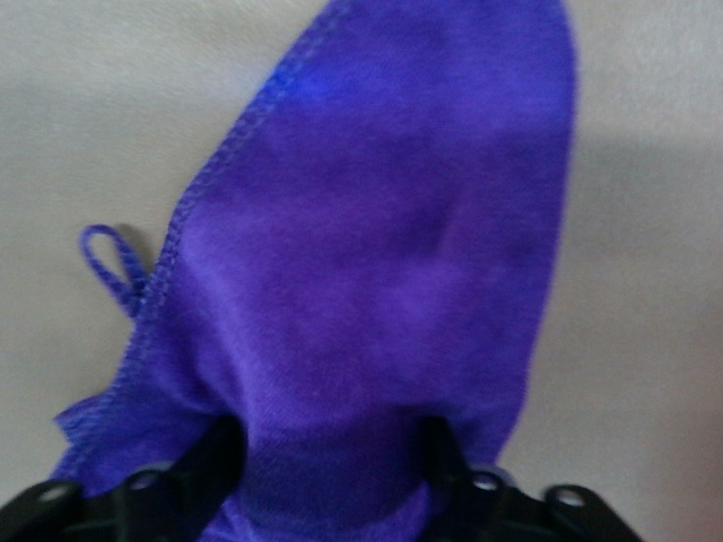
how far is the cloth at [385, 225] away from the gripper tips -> 8.8 centimetres.
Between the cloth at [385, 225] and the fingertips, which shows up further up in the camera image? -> The cloth at [385, 225].
